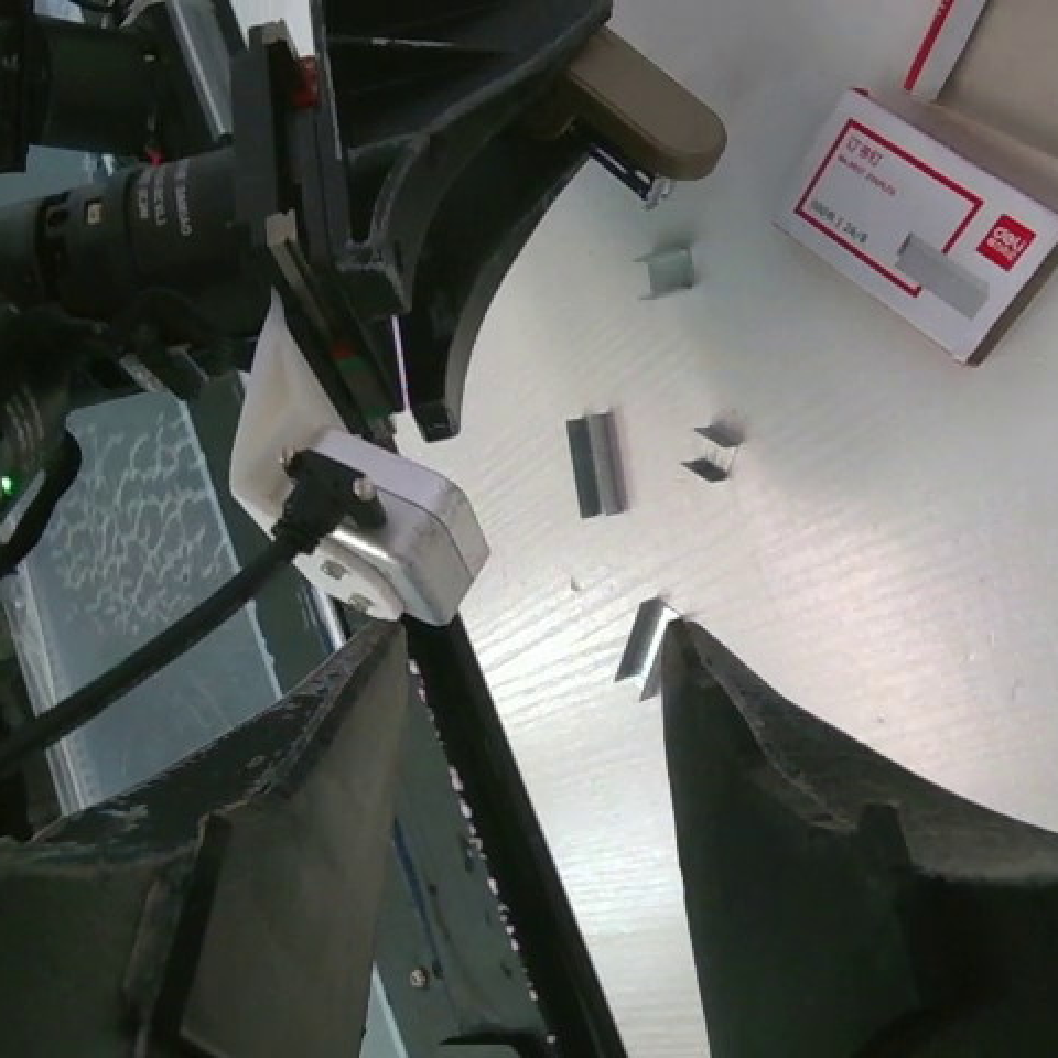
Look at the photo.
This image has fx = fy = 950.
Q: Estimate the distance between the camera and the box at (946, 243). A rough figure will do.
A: 23 cm or so.
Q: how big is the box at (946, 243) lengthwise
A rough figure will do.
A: Probably 7 cm.
